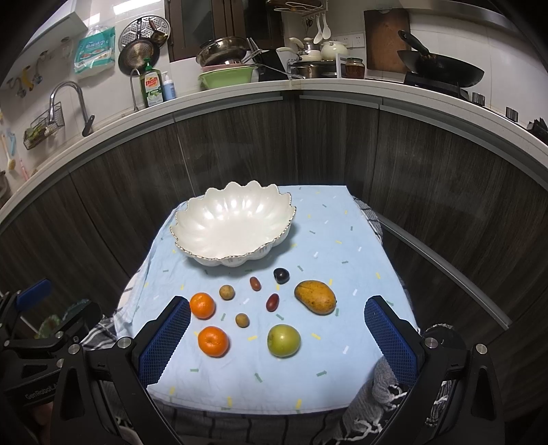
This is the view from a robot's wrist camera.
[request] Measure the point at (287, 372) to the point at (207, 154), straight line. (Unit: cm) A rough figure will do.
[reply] 66cm
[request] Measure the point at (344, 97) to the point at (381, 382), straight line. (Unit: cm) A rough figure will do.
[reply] 66cm
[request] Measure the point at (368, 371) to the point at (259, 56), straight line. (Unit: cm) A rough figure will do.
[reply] 135cm
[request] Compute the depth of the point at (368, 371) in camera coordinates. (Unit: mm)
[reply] 234mm
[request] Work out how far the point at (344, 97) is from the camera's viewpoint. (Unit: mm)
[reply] 494mm
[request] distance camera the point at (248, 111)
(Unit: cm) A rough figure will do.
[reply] 63cm
